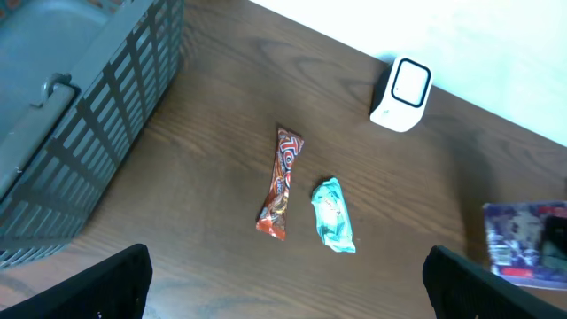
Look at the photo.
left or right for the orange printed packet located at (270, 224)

left

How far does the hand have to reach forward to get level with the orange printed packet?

about 29.1 cm

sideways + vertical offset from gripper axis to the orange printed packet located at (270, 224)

left by 2.3 cm, down by 21.9 cm

